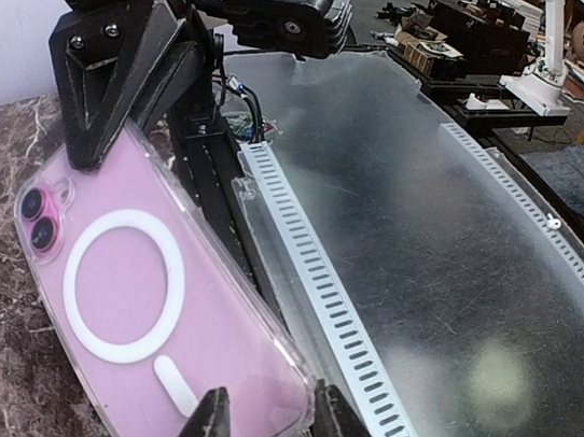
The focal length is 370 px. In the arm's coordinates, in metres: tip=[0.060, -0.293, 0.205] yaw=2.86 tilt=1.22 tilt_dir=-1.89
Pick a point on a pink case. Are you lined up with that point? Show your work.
Pink case: pixel (221, 339)
Spot straight below the gripper: (270, 408)
Offset right in the picture ≈ -0.015 m
Offset up in the picture ≈ 0.021 m
Picture right, in the arm's axes = (cos(yaw), sin(yaw)) = (cos(2.86), sin(2.86)) = (-0.961, 0.278)
Picture up, in the arm's axes = (-sin(yaw), cos(yaw)) = (-0.278, -0.961)
Move = offset right * picture right + offset up * picture up = -0.015 * (-0.961, 0.278) + 0.021 * (-0.278, -0.961) = (0.009, -0.024) m
Goal = tip + move = (0.060, -0.293) + (0.009, -0.024) = (0.069, -0.317) m
Length of the move = sqrt(0.009^2 + (-0.024)^2) = 0.026 m
Lined up (within 0.02 m)? 0.026 >= 0.02, so no
